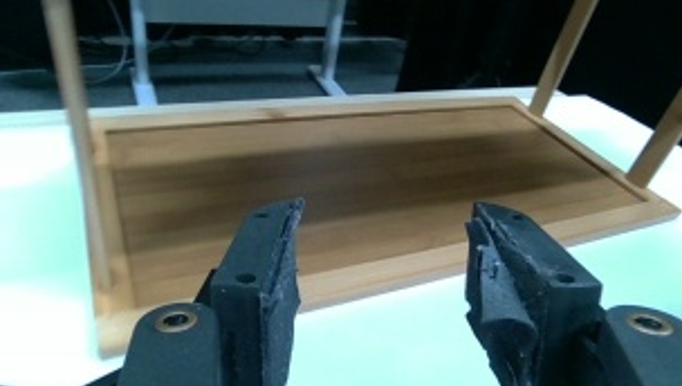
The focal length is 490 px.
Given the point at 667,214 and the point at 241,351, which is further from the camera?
the point at 667,214

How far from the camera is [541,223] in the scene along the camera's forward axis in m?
0.382

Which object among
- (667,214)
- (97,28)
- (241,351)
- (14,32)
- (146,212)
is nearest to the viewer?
(241,351)

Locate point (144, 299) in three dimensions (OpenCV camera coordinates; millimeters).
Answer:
(-106, 58, 261)

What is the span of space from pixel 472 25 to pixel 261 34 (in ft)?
3.636

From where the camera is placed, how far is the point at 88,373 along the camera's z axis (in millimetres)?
225

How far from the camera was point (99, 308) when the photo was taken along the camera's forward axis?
9.66 inches

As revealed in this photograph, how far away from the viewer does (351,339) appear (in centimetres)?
26.6

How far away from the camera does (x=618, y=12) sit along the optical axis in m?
1.253

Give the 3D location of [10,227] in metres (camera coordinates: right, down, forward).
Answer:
(-0.202, 0.021, 0.295)

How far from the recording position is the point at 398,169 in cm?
41.3

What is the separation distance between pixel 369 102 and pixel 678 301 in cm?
32.0

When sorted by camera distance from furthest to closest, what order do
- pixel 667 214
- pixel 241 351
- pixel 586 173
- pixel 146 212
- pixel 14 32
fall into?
pixel 14 32 → pixel 586 173 → pixel 667 214 → pixel 146 212 → pixel 241 351

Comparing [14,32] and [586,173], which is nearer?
[586,173]

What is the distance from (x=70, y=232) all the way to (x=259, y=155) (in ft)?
0.489

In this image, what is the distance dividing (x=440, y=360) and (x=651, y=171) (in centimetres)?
30.4

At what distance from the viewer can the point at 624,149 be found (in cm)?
53.7

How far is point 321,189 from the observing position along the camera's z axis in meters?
0.370

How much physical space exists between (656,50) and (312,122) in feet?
3.602

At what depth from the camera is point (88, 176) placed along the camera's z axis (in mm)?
213

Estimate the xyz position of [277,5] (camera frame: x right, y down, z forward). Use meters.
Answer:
(-0.244, -0.713, 1.895)

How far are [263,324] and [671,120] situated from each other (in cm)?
45.7
